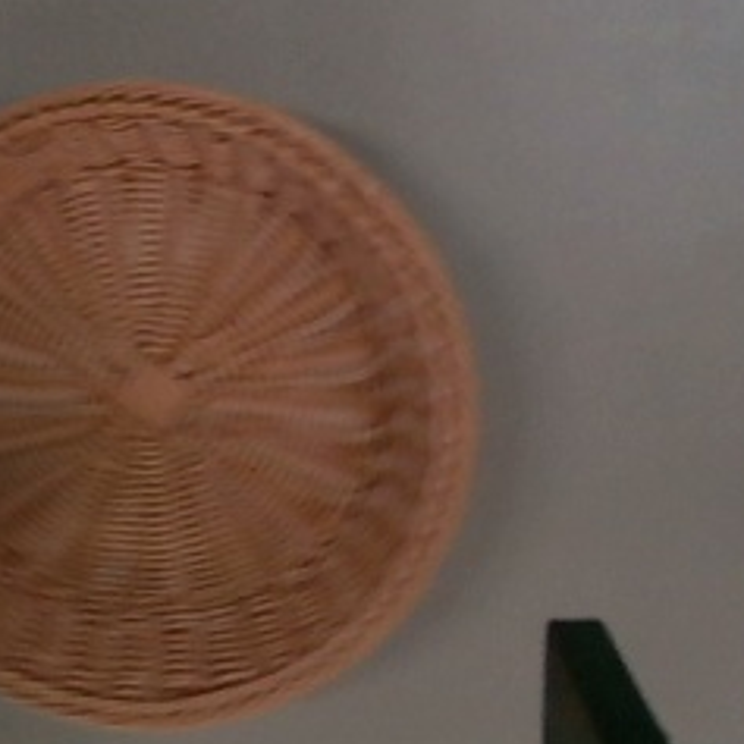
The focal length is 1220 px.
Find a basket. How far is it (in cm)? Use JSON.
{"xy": [145, 387], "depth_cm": 57.7}
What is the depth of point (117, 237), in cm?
56.7
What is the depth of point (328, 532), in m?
0.583
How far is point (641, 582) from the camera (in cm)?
60.2
